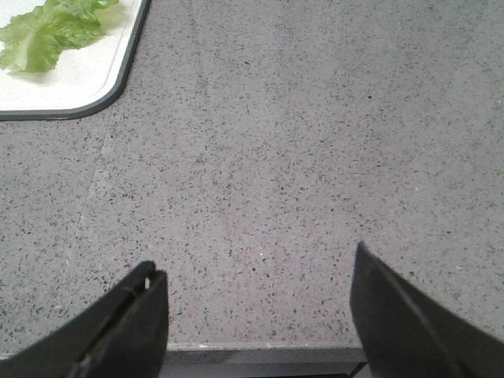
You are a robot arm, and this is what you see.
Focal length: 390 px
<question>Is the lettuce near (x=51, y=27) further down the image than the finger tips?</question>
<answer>No.</answer>
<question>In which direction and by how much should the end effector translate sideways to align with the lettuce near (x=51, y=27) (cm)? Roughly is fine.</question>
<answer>Measured sideways from the fingers, the position of the lettuce near (x=51, y=27) is 21 cm to the left.</answer>
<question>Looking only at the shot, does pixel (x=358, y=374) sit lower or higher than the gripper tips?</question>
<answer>In the shot, pixel (x=358, y=374) appears lower than the gripper tips.</answer>
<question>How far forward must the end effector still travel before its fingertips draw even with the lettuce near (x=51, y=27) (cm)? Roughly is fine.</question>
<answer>The approach depth from the fingertips to the lettuce near (x=51, y=27) is about 34 cm.</answer>
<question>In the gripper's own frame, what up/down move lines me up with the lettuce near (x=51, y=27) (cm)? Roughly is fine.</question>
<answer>The gripper's vertical error to the lettuce near (x=51, y=27), expressed in its own frame, is 8 cm up.</answer>
